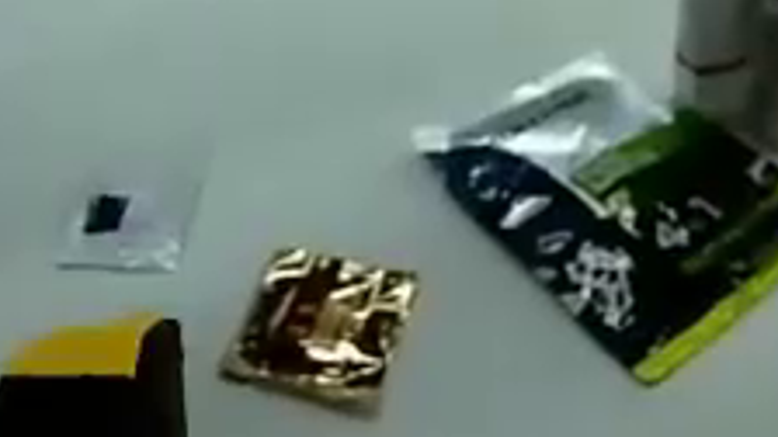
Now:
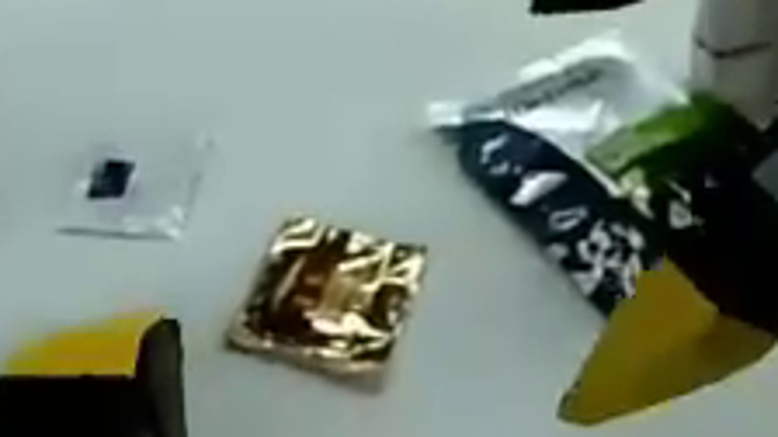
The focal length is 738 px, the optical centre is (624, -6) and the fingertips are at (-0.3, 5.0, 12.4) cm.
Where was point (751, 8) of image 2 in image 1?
[729, 24]
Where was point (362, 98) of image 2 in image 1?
[349, 128]
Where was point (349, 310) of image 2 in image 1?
[342, 337]
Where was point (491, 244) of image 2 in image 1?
[479, 268]
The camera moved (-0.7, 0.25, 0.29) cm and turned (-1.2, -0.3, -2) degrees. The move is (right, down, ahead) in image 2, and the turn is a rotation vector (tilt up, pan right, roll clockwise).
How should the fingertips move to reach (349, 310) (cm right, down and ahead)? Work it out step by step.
In image 1: (342, 337)
Lens distortion: too large to triangulate
Estimated depth ≈ 23.3 cm
Right of the camera ≈ -9.8 cm
Down from the camera ≈ 11.3 cm
Offset = (right, down, depth) − fingertips = (-9.8, 11.3, 23.3) − (-0.3, 5.0, 12.4) = (-9.5, 6.3, 10.9) cm
Between the fingers? no
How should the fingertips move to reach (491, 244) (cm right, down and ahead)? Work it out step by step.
In image 1: (479, 268)
Lens distortion: too large to triangulate
Estimated depth ≈ 26.8 cm
Right of the camera ≈ -5.1 cm
Down from the camera ≈ 9.6 cm
Offset = (right, down, depth) − fingertips = (-5.1, 9.6, 26.8) − (-0.3, 5.0, 12.4) = (-4.8, 4.6, 14.4) cm
Between the fingers? no
